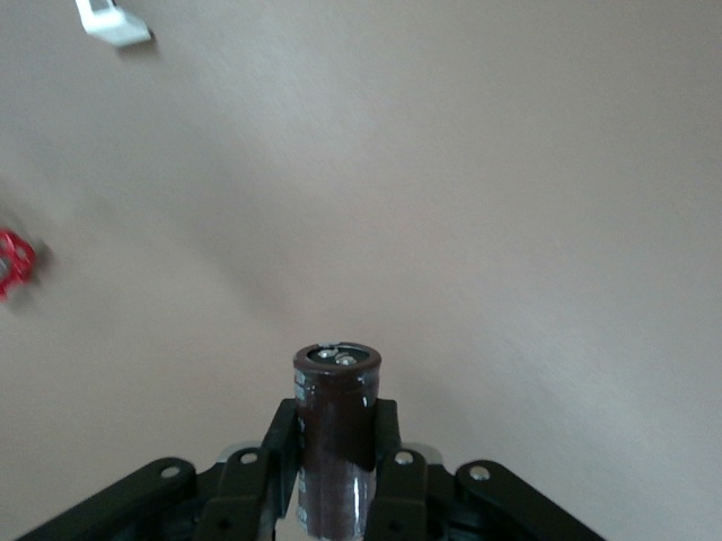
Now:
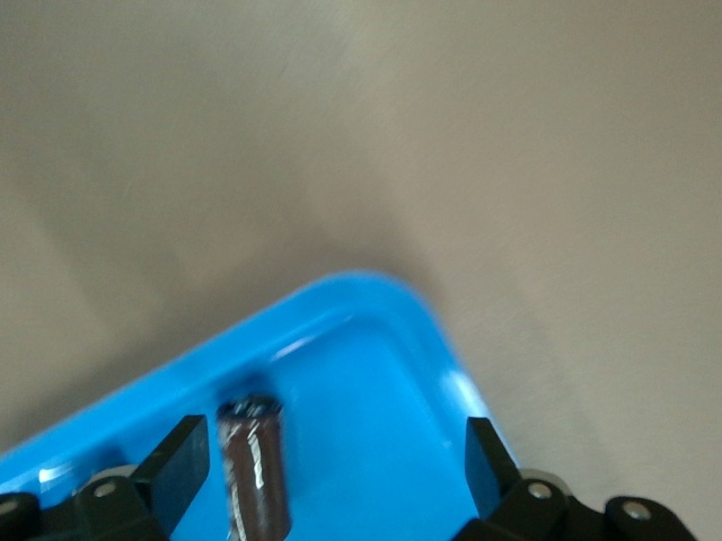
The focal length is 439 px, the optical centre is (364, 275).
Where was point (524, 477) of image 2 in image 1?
on the gripper
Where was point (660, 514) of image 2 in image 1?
on the gripper
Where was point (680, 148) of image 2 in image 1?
[705, 453]
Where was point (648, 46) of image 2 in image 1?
[668, 399]
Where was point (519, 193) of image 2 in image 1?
[603, 500]
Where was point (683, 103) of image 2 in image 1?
[699, 427]
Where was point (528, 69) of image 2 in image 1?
[593, 428]
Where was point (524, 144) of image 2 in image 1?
[600, 472]
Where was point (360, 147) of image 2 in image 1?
hidden
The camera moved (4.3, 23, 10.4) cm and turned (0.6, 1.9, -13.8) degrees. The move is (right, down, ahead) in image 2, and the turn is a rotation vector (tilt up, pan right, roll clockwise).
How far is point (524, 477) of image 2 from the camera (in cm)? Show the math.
Same point in image 1: it moves with the camera, so can't triangulate
Depth ≈ 11.5 cm
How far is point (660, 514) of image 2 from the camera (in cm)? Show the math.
Same point in image 1: it moves with the camera, so can't triangulate
Depth ≈ 9.3 cm
